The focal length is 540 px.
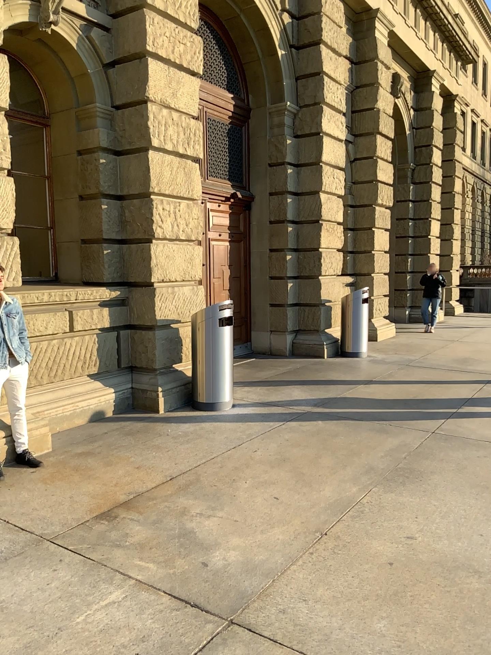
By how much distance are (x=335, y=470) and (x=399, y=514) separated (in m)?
0.80

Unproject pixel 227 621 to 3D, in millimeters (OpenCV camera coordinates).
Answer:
(-79, 1418, 2555)

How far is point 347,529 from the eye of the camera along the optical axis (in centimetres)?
341

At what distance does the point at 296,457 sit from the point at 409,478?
3.13ft

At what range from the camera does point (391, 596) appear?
2.76 metres

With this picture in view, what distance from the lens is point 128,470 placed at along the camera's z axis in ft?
14.6

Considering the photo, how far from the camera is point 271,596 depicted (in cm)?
275

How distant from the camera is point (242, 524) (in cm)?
349

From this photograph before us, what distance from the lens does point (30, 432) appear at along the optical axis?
15.7ft

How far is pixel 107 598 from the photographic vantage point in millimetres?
2730

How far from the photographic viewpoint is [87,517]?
3592 mm

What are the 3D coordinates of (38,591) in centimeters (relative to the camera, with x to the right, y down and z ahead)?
(-107, 140, 281)

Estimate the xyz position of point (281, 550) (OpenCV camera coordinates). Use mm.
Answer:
(216, 1346, 3182)

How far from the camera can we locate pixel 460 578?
2910mm

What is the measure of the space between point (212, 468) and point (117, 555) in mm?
1434
